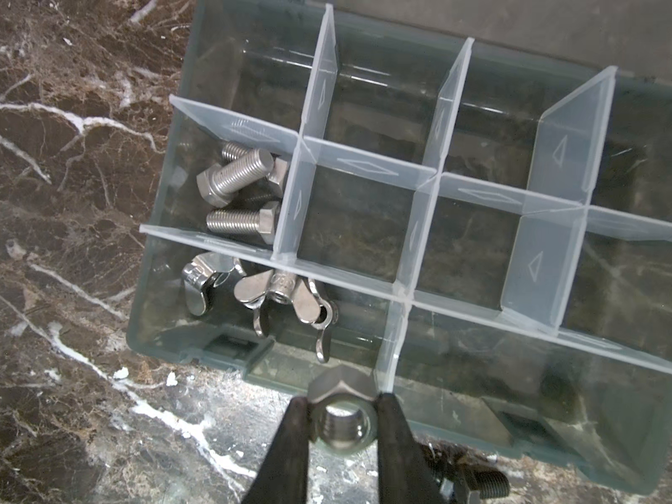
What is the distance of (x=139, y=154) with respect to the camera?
0.212m

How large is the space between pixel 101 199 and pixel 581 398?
368 millimetres

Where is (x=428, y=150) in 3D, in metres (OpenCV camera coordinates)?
(0.059, -0.060, 0.179)

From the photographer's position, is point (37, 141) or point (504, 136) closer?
point (504, 136)

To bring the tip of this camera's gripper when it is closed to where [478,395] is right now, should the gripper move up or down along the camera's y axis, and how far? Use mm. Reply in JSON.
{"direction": "down", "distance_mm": 44}

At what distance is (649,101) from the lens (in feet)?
0.480

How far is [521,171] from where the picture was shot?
189mm

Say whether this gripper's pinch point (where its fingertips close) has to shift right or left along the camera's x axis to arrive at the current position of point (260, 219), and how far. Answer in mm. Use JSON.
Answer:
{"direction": "left", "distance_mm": 50}

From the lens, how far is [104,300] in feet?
0.709

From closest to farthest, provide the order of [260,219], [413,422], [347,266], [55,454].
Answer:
[413,422]
[260,219]
[347,266]
[55,454]

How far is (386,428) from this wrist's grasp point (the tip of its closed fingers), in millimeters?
22

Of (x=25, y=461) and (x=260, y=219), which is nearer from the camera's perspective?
(x=260, y=219)

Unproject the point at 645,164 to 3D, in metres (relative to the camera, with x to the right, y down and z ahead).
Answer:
(0.208, -0.055, 0.184)

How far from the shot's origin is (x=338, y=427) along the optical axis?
3.81 inches

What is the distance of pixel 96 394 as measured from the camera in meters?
0.218

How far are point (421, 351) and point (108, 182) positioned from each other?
0.839 ft

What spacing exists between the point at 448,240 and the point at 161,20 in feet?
0.838

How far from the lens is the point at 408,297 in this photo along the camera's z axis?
5.58 inches

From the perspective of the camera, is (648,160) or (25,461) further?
(25,461)

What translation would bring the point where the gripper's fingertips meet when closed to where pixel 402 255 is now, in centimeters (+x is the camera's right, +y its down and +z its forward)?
(4.2, -4.8, 9.7)

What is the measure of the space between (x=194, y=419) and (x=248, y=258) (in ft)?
0.476

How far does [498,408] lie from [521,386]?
0.90 inches

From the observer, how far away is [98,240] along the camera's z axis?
0.707 ft

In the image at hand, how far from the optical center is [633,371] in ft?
0.536

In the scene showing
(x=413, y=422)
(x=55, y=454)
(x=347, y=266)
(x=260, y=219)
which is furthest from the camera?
(x=55, y=454)

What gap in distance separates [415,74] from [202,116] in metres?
0.132

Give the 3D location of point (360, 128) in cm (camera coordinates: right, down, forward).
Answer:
(1.8, -8.0, 19.7)
